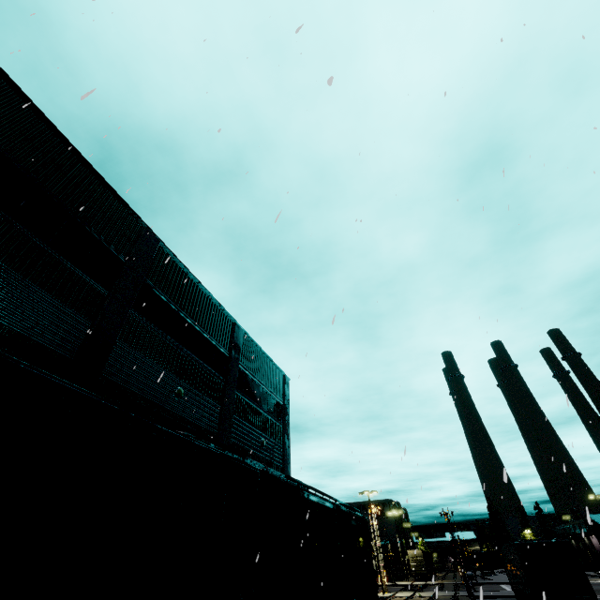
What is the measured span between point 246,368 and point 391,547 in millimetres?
86999

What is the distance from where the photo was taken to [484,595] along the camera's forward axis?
30266 millimetres

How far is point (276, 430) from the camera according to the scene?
21266 millimetres

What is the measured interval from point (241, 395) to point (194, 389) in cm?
437

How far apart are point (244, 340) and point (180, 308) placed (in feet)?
20.6

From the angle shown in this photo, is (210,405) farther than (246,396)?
No

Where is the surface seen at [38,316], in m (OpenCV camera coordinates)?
(-7.64, 0.48, 8.78)

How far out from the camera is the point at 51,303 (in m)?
9.20

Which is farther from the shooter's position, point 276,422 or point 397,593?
point 397,593

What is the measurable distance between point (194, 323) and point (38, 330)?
24.0 ft

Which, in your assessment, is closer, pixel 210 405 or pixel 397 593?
pixel 210 405

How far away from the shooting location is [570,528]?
63.8 meters

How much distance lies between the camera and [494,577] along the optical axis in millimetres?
53156

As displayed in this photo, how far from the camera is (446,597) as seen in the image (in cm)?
2980

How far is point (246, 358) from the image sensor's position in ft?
65.4

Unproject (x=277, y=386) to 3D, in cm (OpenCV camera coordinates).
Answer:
(-173, 683, 2362)

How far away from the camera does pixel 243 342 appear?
20.2 metres

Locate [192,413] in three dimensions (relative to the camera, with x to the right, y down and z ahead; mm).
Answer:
(-4923, 5224, 13758)

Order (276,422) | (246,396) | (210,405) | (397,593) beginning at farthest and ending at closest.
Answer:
(397,593) > (276,422) > (246,396) > (210,405)

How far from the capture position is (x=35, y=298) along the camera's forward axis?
28.9 feet

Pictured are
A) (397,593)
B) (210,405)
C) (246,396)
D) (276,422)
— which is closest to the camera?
(210,405)

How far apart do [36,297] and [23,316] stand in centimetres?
68

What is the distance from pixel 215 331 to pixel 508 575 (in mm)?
31016
